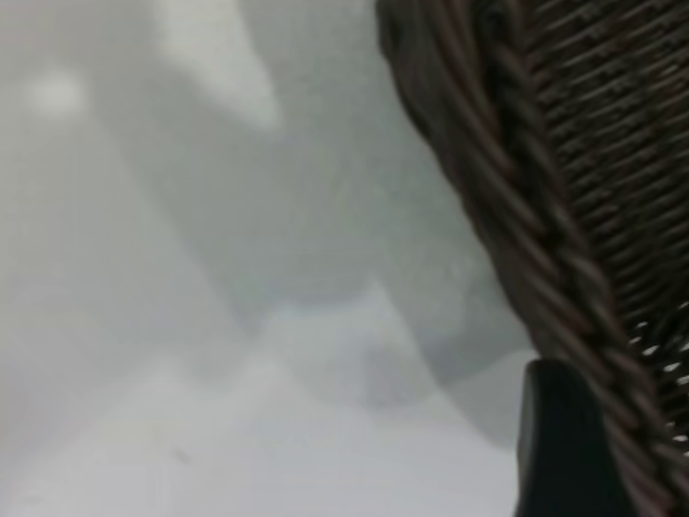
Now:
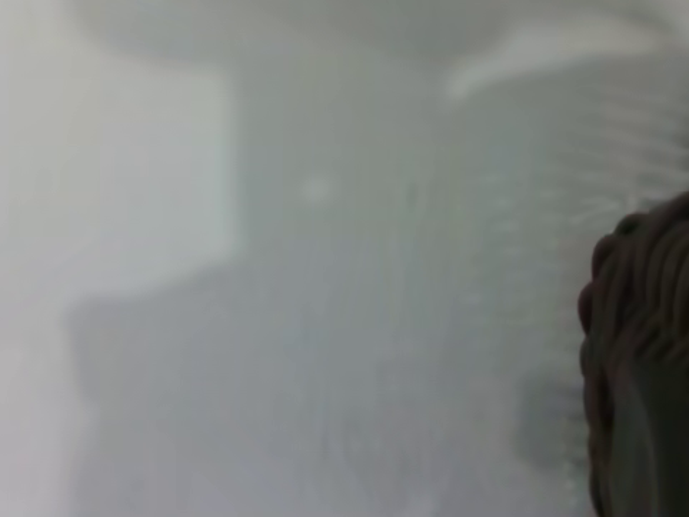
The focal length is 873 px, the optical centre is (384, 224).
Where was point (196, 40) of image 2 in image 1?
out of view
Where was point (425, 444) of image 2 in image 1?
[286, 28]
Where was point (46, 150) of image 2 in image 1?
out of view
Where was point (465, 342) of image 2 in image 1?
out of view
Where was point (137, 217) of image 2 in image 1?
out of view
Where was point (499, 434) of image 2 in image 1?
[353, 34]
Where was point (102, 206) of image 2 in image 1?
out of view
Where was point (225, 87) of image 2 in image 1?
out of view
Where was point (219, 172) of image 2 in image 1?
out of view
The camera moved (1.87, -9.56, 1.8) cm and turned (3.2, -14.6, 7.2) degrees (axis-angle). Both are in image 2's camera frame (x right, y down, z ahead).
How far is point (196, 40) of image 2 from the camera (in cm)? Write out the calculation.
In image 1: out of view, so can't triangulate
Estimated depth ≈ 19.9 cm
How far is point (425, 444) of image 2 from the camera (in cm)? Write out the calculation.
In image 1: (286, 28)
Lens distortion: small
Without the rotation = (286, 28) rotated by (-3.2, 14.6, -7.2) degrees = (488, 78)
Parallax in y = 78 − 444 = -366 px
Pixels from centre = 78 − 224 = -146 px
Depth = (focal length × move down − pixels from centre × move ahead) / parallax = (873 × (-9.56) − (-146) × 1.8) / (-366) = (-8345.88 − (-262.8)) / (-366) = -8083.08 / (-366) = 22.1 cm
